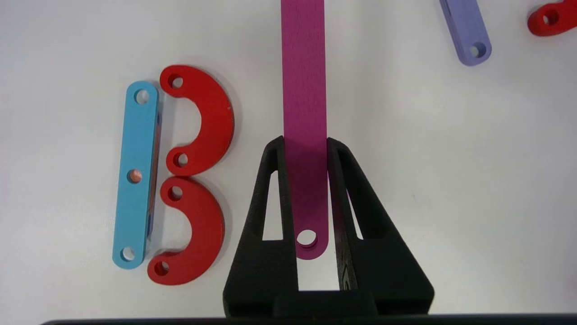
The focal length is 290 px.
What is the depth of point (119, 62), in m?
0.200
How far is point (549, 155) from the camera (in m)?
0.196
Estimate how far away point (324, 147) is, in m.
0.125
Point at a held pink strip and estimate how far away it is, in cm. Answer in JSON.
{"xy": [304, 90], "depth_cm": 12.3}
